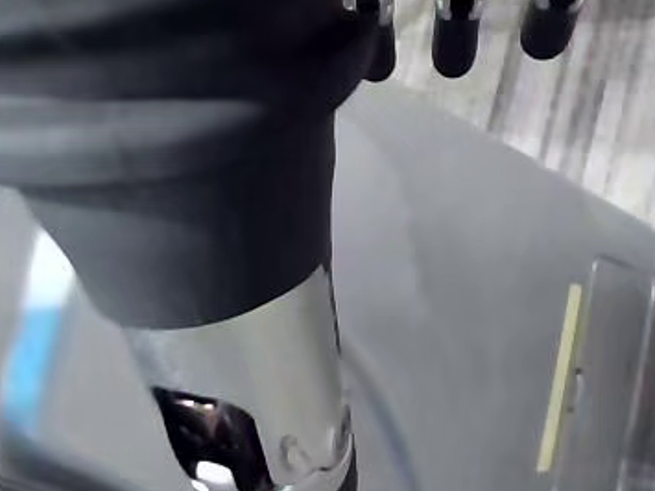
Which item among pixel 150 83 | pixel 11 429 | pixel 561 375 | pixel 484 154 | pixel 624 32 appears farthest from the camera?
pixel 624 32

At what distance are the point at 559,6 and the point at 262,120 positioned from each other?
116 mm

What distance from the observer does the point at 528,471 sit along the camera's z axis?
0.855 feet

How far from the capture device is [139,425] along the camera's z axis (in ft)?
0.465

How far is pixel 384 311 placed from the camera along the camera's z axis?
185 mm

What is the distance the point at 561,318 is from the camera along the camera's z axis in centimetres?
26.2

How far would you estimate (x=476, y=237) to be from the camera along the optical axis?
8.35 inches

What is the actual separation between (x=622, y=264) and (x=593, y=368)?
62 mm

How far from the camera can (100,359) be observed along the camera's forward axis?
0.439ft

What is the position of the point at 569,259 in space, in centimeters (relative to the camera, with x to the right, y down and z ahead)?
(11.7, 0.7, 26.2)

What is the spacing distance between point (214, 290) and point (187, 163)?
0.037ft

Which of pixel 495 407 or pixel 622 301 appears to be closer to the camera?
pixel 495 407

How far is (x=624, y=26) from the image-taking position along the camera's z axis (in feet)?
1.361

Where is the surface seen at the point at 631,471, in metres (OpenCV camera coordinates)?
(0.194, 0.144, 0.348)

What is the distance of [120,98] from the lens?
1.75 inches

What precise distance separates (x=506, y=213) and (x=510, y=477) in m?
0.120

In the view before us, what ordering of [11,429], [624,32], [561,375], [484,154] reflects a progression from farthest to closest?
[624,32]
[561,375]
[484,154]
[11,429]

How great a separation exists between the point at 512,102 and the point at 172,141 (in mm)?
488

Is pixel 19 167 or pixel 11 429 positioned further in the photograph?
pixel 11 429

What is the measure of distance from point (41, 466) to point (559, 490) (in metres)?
0.248

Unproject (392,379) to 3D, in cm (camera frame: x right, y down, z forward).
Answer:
(2.2, 4.5, 19.3)

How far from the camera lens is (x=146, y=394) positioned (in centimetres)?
14.2

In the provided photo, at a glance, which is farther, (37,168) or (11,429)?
(11,429)
